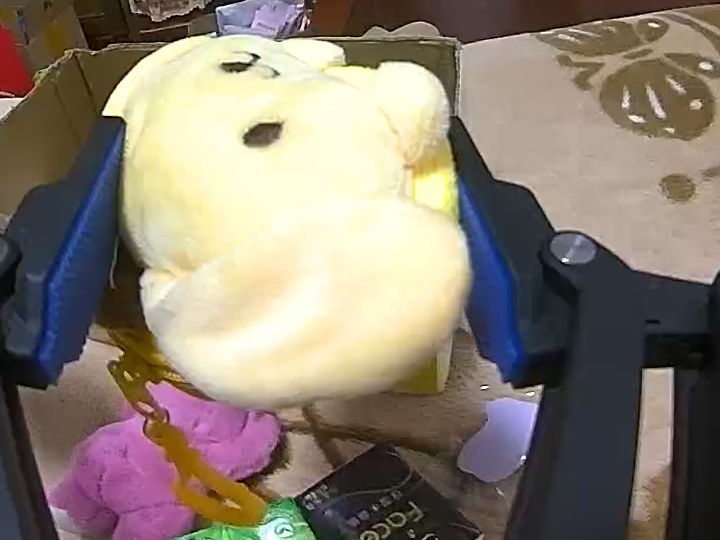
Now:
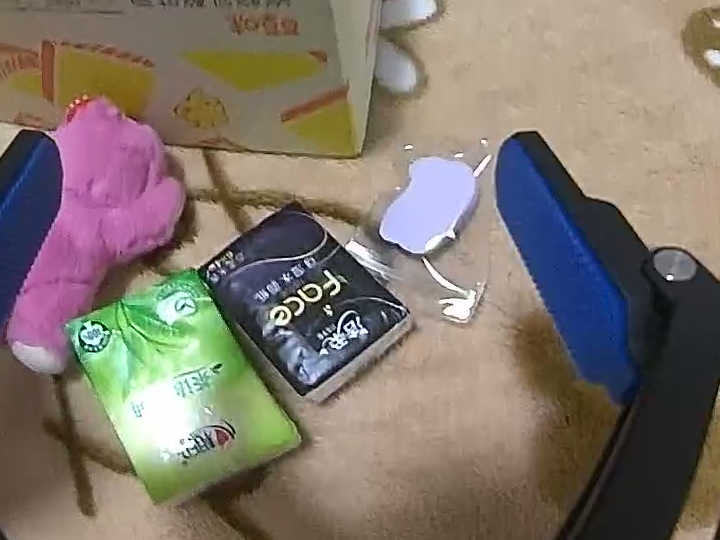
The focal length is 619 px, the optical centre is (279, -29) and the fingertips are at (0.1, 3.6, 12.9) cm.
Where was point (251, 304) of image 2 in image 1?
[343, 528]
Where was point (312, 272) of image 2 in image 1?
[398, 502]
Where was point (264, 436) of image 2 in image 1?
out of view
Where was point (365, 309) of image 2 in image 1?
[443, 532]
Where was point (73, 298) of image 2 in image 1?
[178, 518]
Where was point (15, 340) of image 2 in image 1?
out of view
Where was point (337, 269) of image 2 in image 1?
[420, 500]
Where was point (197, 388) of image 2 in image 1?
out of view
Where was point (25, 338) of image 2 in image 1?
out of view
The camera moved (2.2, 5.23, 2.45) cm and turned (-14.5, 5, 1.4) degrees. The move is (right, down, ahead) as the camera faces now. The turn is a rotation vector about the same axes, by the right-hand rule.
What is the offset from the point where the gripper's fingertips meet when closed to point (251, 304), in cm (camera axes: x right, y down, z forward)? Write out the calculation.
In image 1: (343, 528)
Lens distortion: too large to triangulate
Depth by eye: about 18.9 cm
Right of the camera: about -1.0 cm
Down from the camera: about 11.4 cm
Offset = (right, down, depth) - fingertips = (-1.0, 11.4, 18.9) - (0.1, 3.6, 12.9) = (-1.1, 7.8, 6.0) cm
Is that point where the fingertips would close? no
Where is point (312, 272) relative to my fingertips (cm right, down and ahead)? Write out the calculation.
In image 1: (398, 502)
Lens distortion: too large to triangulate
Depth by eye: about 19.6 cm
Right of the camera: about 1.1 cm
Down from the camera: about 10.4 cm
Offset = (right, down, depth) - fingertips = (1.1, 10.4, 19.6) - (0.1, 3.6, 12.9) = (1.0, 6.8, 6.7) cm
Is that point where the fingertips would close? no
